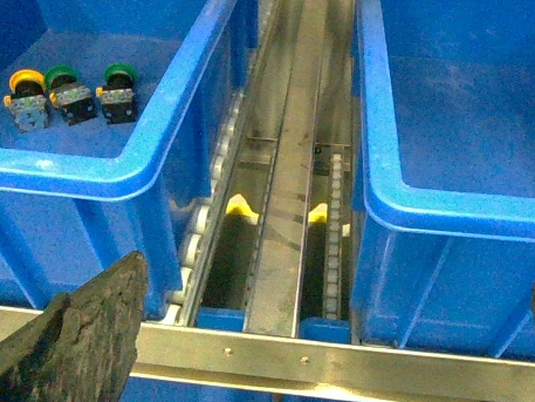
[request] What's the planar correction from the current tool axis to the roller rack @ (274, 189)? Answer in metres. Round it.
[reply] 0.03 metres left, 0.17 metres down
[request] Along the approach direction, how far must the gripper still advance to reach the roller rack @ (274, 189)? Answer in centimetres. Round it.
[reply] Around 30 centimetres
